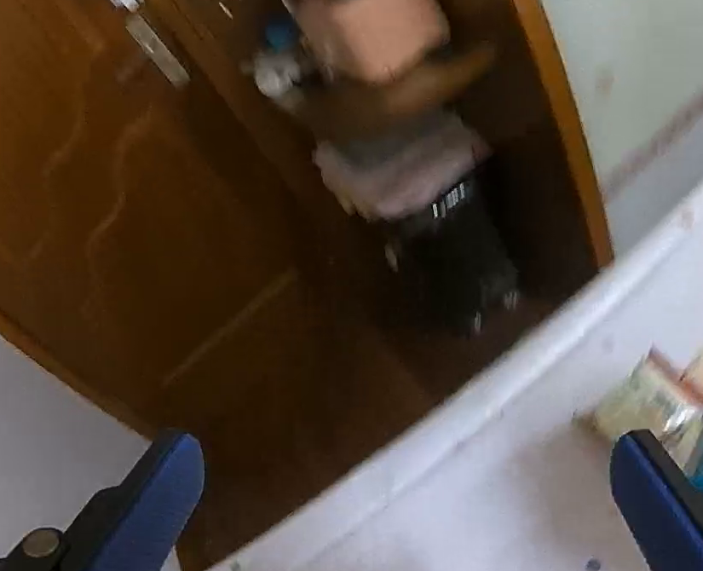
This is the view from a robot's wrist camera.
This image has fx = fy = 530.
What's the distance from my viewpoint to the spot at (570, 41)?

707 mm

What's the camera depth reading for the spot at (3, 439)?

963 mm

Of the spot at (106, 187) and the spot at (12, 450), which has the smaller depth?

the spot at (12, 450)

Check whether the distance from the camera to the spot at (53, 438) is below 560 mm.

no

